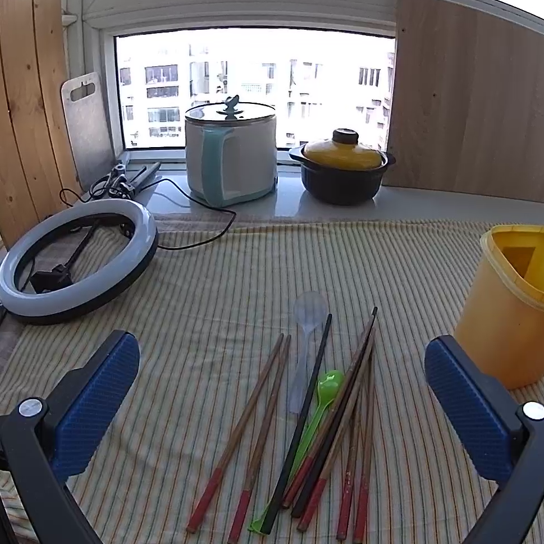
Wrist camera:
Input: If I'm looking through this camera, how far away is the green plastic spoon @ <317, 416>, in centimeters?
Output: 27.4 centimeters.
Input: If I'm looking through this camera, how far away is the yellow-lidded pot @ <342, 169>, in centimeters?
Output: 56.5 centimeters.
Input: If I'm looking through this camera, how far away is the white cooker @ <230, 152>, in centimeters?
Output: 53.4 centimeters.
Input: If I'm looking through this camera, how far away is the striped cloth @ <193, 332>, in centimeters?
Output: 35.1 centimeters.
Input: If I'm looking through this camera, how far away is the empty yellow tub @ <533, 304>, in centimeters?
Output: 20.4 centimeters.
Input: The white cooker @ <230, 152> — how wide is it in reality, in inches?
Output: 6.3 inches.
